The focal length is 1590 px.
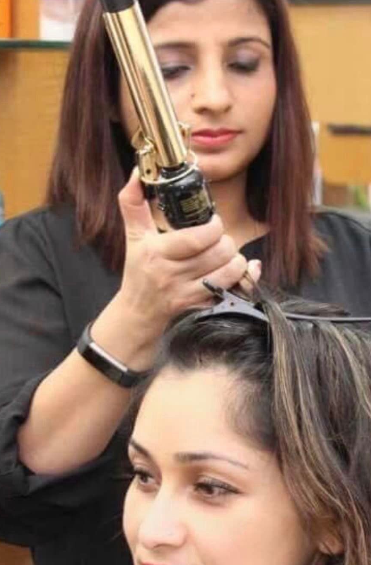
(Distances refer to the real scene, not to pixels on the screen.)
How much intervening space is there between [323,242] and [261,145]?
0.13 meters

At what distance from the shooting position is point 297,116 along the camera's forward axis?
5.64ft

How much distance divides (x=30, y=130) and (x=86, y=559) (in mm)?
955

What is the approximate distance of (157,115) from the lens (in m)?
1.35

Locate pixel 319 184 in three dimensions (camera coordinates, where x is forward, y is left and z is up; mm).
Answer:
(2684, -225, 165)

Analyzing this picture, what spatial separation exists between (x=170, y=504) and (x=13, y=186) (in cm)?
125

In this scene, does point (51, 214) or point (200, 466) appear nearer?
point (200, 466)

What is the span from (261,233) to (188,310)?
322mm

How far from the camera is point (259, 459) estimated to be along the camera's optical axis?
129 centimetres

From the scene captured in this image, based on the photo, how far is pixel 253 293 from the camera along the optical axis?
1449 millimetres

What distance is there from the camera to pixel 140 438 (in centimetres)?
134

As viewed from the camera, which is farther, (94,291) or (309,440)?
(94,291)

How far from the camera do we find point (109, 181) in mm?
1679

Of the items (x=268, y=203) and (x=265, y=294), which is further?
(x=268, y=203)

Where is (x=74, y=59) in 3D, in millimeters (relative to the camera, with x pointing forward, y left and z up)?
(1682, 116, 234)

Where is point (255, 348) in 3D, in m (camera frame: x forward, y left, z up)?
(1.34, -0.06, -0.06)

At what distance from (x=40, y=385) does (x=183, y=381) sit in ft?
0.79

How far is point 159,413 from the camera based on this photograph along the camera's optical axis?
4.38 ft

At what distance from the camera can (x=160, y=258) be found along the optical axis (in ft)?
4.68

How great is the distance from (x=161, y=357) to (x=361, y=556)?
254mm

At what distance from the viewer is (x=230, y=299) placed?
54.6 inches
